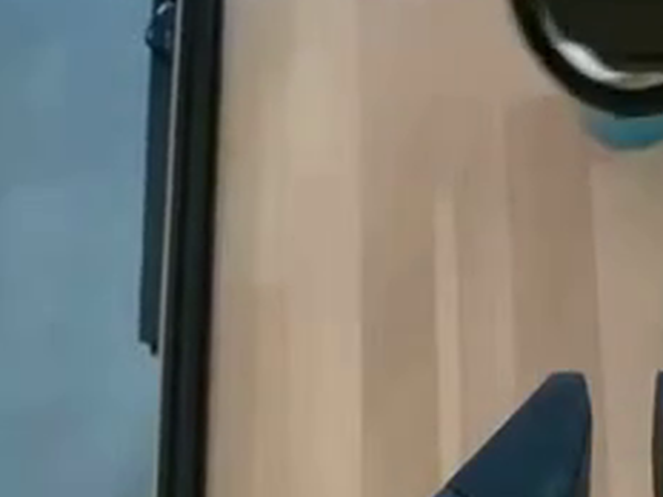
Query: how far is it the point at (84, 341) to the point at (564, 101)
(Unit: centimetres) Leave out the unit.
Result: 129.4
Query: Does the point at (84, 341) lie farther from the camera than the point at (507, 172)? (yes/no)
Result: yes
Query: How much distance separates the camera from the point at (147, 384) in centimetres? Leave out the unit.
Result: 159.7
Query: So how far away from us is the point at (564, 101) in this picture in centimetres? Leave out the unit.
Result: 52.8
